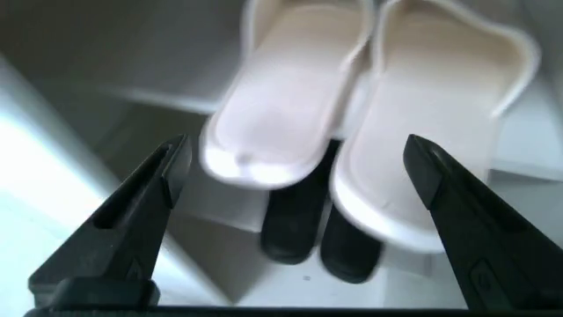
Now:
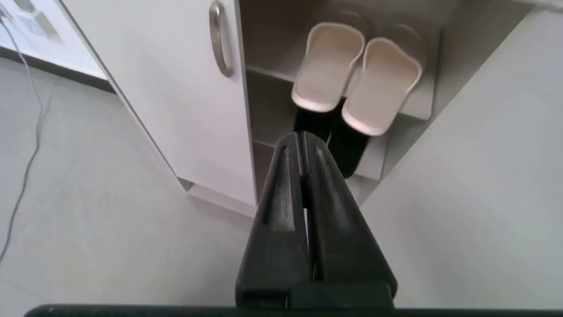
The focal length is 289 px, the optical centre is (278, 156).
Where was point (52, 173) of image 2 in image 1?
out of view
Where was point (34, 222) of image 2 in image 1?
out of view
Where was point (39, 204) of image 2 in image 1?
out of view
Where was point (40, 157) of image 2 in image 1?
out of view
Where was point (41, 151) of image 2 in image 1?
out of view
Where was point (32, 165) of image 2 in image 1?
out of view
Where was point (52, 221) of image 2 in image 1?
out of view
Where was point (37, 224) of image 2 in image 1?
out of view
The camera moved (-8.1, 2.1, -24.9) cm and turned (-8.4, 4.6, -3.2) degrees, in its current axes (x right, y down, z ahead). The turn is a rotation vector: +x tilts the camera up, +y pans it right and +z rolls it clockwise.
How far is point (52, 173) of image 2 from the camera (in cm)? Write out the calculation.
Same point in image 1: out of view, so can't triangulate
Depth by eye ~ 104.9 cm
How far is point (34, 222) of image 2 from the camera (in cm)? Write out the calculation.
Same point in image 1: out of view, so can't triangulate
Depth by eye ~ 103.6 cm
